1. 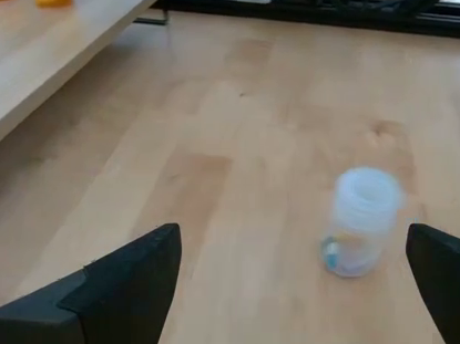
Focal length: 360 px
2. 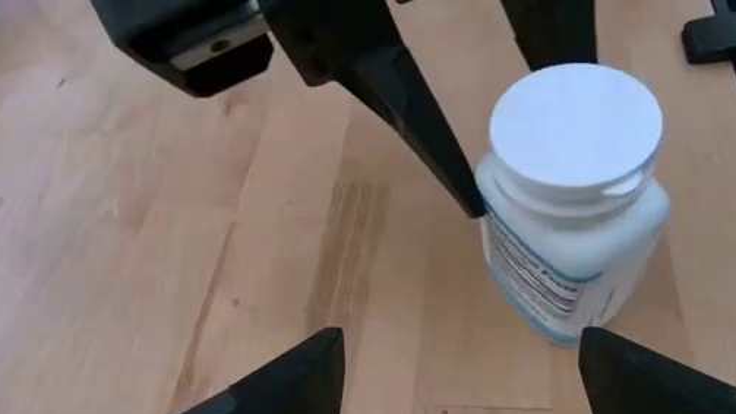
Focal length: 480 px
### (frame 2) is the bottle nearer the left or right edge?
right

